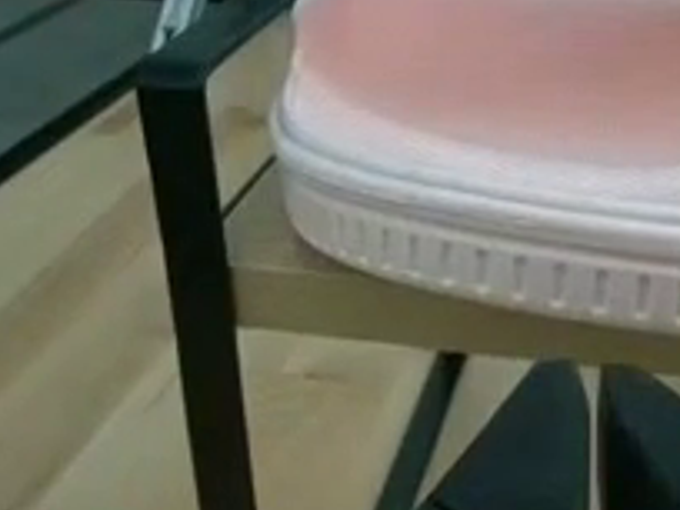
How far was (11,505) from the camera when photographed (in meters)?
0.348

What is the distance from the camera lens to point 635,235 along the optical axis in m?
0.125

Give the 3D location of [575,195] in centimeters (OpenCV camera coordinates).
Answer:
(3.0, -0.8, 13.3)

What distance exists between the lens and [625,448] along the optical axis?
0.283 feet

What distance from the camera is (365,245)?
14.6 cm

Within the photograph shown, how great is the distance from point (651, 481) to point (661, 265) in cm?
4.9

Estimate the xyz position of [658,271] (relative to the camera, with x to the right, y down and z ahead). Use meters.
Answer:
(0.038, 0.002, 0.125)

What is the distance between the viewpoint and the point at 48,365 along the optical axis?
41.5 centimetres

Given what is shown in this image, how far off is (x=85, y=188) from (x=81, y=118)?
0.314 feet

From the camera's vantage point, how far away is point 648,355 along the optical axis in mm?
137

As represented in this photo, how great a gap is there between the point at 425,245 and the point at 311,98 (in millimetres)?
43

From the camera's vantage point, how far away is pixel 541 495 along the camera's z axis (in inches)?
2.92

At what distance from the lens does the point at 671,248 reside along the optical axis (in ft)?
0.405

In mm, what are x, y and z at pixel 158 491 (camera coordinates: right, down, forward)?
(-54, 72, 349)

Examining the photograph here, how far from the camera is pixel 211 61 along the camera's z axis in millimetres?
161
